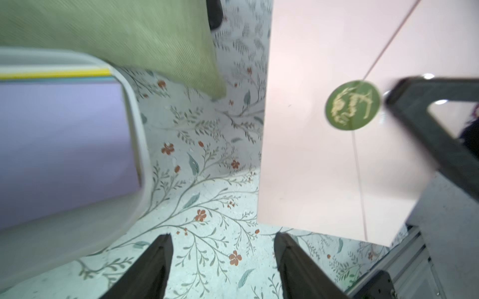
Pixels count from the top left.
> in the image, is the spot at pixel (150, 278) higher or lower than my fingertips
In the image, the spot at pixel (150, 278) appears lower than the fingertips.
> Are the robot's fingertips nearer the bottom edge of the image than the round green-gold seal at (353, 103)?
Yes.
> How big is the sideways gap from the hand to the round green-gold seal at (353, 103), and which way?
Probably 7.1 centimetres to the right.
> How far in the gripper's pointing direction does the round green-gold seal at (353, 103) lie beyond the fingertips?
The round green-gold seal at (353, 103): 3.3 centimetres.
